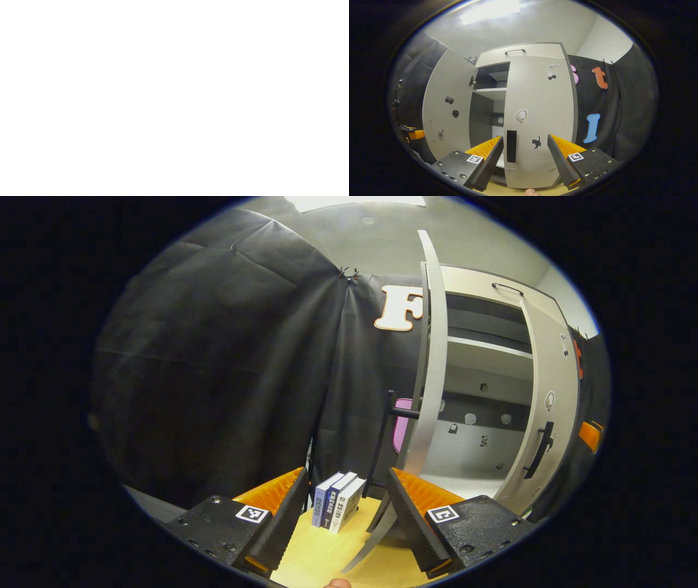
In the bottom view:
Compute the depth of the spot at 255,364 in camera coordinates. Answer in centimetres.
43.4
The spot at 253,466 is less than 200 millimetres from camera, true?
No.
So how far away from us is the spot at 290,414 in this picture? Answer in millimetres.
578
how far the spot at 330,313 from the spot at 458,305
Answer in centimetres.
54.1
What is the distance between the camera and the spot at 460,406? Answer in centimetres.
52.1
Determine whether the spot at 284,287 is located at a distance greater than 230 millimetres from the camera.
Yes.
